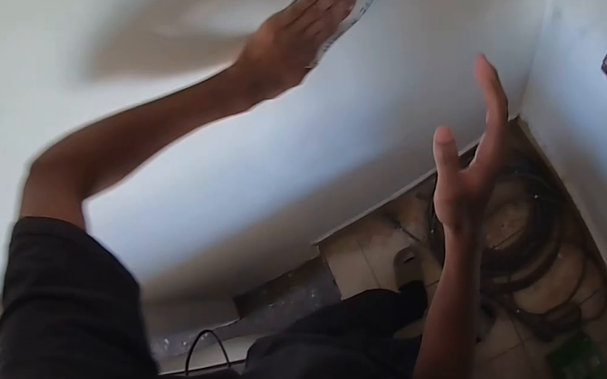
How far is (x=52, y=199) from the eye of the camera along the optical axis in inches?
10.62

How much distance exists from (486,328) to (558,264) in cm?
36.3

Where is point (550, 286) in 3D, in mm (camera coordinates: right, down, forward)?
(916, 403, 1122)

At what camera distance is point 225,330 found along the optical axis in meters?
2.050

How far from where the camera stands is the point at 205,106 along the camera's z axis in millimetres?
386

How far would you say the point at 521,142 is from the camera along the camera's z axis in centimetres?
124.9

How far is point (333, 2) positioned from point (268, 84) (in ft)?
0.411

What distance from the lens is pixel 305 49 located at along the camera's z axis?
16.59 inches

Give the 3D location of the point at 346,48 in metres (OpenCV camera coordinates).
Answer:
(0.059, -0.187, 0.465)

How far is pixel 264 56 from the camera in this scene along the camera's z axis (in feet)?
1.299

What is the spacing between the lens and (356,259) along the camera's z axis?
1.523 m

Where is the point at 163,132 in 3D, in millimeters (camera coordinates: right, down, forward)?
(-146, -57, 362)

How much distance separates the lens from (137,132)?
33.4 cm

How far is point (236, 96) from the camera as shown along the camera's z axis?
0.405 metres
